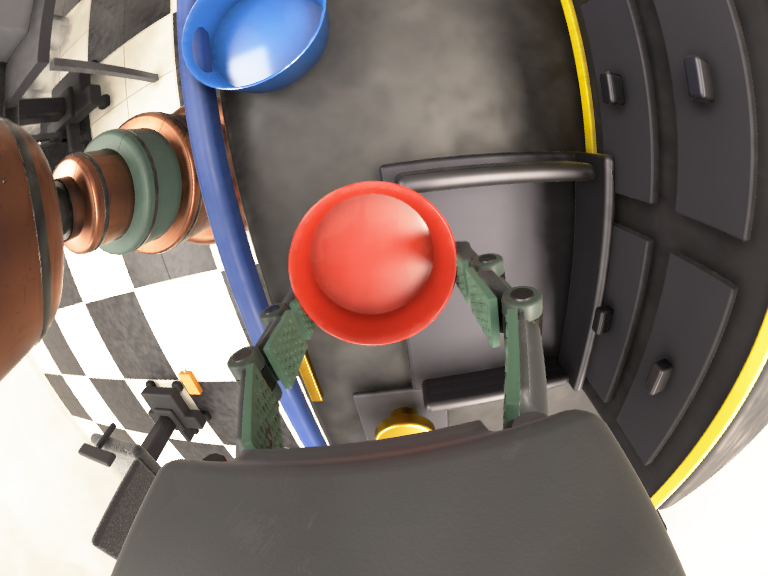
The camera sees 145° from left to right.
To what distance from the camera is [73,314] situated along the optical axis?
1282 millimetres

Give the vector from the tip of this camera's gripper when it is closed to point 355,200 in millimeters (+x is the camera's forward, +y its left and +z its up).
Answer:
(2, 15, 53)

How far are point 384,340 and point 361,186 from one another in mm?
86

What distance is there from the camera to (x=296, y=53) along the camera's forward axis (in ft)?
0.626

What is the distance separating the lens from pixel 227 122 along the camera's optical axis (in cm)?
22.2

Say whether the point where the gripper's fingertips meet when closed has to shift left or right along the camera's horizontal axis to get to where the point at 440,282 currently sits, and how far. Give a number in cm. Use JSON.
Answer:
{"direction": "right", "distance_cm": 3.4}

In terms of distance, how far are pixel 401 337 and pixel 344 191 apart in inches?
3.38

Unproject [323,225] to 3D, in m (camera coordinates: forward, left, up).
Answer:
(0.176, 0.036, 0.037)

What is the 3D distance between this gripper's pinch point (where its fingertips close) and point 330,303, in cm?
3.7

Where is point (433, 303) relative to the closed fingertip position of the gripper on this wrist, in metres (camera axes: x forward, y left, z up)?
(0.004, -0.030, -0.007)

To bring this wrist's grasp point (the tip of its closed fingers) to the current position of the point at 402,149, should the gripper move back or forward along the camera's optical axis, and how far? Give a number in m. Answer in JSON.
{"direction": "forward", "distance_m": 0.066}

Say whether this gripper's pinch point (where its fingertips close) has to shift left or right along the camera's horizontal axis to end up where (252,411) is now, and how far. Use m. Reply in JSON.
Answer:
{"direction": "left", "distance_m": 0.041}

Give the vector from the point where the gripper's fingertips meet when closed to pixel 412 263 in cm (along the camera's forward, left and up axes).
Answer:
(1.7, -1.9, 1.7)

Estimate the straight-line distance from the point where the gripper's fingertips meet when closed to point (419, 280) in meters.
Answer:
0.033

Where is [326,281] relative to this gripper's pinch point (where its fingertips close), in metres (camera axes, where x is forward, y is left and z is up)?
(0.017, 0.035, 0.006)

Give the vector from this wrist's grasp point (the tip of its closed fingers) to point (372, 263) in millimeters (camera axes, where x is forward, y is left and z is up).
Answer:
(16, 6, 17)

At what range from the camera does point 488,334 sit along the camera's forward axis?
119 millimetres

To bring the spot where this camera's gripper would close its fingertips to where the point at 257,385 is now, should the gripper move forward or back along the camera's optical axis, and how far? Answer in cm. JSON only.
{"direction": "back", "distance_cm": 6.7}

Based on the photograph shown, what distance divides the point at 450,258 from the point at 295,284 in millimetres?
85

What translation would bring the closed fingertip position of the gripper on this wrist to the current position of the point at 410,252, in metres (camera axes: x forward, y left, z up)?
(0.015, -0.018, 0.023)
